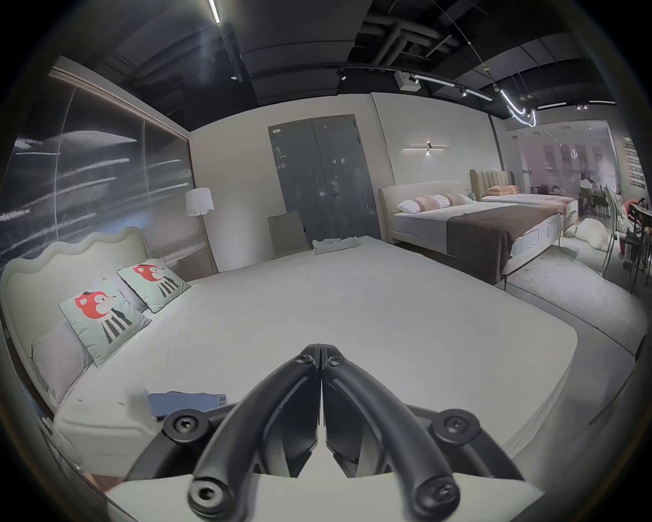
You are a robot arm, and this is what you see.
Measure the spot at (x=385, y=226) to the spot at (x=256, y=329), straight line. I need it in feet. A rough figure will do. 10
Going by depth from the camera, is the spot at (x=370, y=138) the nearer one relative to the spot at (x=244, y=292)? no
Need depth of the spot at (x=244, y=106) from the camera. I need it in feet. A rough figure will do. 8
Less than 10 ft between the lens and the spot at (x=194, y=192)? yes
